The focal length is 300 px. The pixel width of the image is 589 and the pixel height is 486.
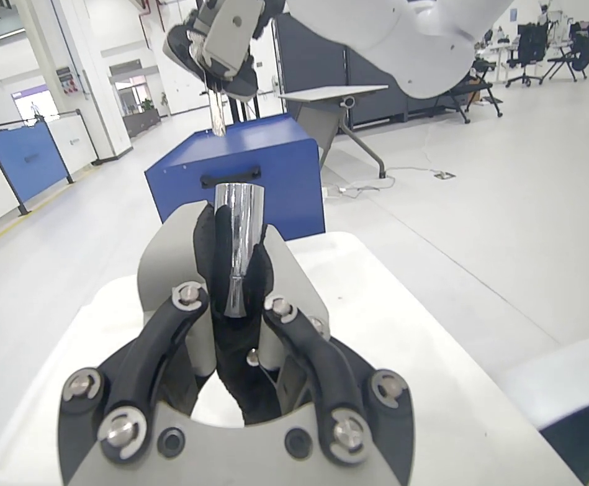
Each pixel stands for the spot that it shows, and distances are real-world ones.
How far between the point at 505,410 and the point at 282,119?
1.04 metres

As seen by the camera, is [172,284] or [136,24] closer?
[172,284]

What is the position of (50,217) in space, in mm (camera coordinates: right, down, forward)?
(-2912, -300, 3072)

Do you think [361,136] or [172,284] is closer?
[172,284]

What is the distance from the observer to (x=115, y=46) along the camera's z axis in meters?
5.48

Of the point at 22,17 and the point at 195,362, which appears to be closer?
the point at 195,362

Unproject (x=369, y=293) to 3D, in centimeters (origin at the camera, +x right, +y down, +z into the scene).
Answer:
(12.3, 8.4, 52.6)

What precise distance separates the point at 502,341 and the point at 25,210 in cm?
501.2

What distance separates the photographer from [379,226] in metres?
2.00

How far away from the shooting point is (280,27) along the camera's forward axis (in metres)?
3.55

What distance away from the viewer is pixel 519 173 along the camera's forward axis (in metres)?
2.43

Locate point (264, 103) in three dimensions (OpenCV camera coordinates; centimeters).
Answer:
(-49.2, -232.5, 487.3)

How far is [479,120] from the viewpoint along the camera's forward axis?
392.6cm

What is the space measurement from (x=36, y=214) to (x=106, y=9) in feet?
15.58

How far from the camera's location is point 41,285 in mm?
1781

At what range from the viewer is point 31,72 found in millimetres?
4166

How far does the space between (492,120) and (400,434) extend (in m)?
4.71

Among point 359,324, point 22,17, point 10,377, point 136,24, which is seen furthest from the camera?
point 136,24

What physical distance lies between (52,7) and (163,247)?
5683 millimetres

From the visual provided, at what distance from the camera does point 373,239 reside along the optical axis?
6.191 ft

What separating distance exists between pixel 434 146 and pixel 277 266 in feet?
11.94

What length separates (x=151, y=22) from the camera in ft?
18.26

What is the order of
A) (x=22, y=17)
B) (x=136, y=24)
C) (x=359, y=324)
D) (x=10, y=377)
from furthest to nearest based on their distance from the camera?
(x=136, y=24), (x=22, y=17), (x=10, y=377), (x=359, y=324)
